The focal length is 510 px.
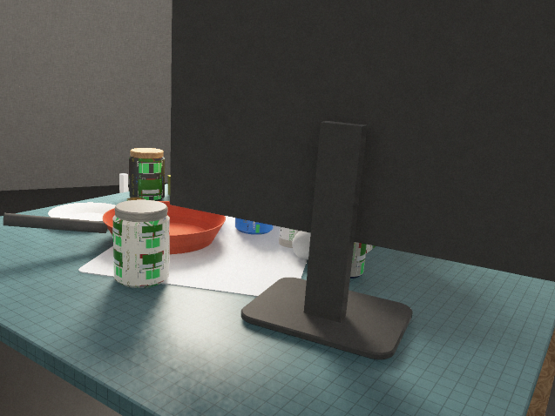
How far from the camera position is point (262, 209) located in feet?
2.471

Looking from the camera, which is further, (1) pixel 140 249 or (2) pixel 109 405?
(1) pixel 140 249

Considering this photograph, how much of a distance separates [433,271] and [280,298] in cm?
33.9

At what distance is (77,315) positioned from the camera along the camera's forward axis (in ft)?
2.305

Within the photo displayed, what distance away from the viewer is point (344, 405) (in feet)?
1.807

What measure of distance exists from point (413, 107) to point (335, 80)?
10.6 cm

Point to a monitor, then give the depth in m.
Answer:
[390, 119], 0.648 m

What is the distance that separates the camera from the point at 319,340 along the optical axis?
0.665m

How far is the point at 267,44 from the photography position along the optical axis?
2.285 feet

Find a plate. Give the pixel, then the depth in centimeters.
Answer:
(82,211), 115.8 centimeters

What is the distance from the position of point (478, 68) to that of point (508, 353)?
37.3 cm

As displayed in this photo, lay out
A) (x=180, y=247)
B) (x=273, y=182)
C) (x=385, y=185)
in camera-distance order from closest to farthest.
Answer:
(x=385, y=185) < (x=273, y=182) < (x=180, y=247)

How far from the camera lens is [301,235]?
94.6cm

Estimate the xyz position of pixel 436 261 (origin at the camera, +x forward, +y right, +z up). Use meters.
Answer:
(1.012, 0.314, -0.106)

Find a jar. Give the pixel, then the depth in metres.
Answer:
[146,173], 1.270 metres

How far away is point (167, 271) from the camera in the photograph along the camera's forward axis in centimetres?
82.3

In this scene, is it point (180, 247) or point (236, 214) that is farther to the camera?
point (180, 247)

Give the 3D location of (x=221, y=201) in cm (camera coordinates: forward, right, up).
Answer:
(78.0, -8.5, 1.0)

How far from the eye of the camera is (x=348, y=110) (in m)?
0.669
